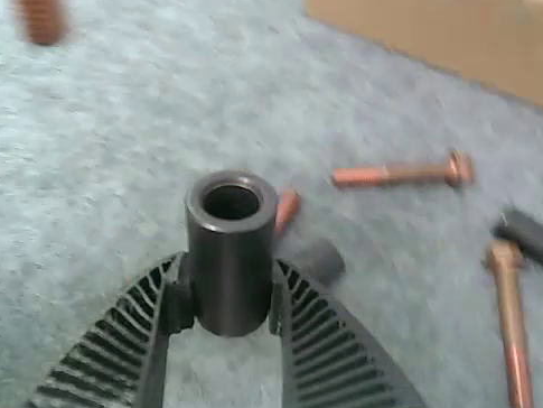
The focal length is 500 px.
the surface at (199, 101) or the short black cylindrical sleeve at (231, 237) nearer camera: The short black cylindrical sleeve at (231, 237)
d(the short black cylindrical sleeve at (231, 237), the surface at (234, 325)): 3.0 cm
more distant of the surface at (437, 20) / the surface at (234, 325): The surface at (437, 20)
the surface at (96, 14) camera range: 34.2 cm
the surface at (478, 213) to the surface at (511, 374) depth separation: 4.5 cm
